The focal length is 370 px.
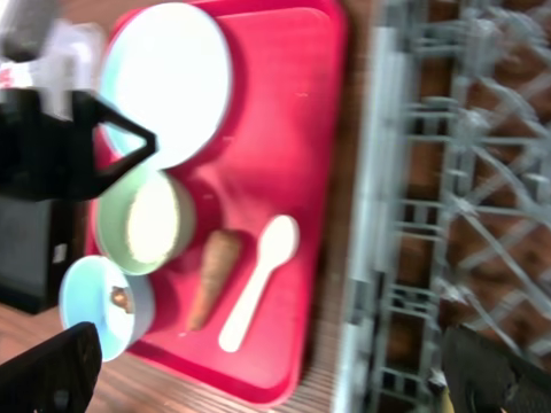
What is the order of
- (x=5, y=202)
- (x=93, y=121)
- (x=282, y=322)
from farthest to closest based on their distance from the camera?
(x=5, y=202), (x=282, y=322), (x=93, y=121)

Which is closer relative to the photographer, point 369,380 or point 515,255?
point 515,255

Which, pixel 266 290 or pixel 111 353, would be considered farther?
pixel 111 353

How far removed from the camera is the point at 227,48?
1.294 feet

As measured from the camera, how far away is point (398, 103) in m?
0.274

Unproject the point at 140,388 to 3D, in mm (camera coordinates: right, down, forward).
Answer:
(-162, 219, 444)

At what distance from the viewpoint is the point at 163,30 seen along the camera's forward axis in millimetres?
425

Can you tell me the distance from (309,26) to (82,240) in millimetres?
390

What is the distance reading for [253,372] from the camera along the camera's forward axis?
0.378m

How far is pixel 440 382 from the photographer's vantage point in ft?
0.968

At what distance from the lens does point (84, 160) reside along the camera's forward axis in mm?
220

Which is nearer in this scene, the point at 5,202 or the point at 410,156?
the point at 410,156

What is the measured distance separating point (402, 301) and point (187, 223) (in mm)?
221

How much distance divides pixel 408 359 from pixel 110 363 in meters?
0.361

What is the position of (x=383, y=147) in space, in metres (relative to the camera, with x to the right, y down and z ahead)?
(0.074, -0.040, 0.254)

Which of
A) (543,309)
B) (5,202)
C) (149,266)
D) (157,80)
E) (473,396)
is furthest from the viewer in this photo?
(5,202)

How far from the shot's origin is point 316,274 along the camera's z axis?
1.155 feet

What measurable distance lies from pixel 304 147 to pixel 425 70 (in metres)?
0.122

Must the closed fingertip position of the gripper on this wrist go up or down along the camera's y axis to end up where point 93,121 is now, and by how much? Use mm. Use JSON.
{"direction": "up", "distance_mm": 86}

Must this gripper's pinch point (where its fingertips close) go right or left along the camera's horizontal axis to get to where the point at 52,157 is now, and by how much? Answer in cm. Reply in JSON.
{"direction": "left", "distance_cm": 12.7}

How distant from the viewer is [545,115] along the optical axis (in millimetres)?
272

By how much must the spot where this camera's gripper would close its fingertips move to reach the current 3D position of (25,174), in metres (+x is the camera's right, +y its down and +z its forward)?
(-0.140, -0.052, 0.112)

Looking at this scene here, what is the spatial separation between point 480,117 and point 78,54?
45.6 cm

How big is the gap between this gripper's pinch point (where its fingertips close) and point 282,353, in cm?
29.0

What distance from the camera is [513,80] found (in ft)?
0.930

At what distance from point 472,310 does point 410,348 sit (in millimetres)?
60

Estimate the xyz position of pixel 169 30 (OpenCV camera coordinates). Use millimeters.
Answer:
(-121, -201, 422)
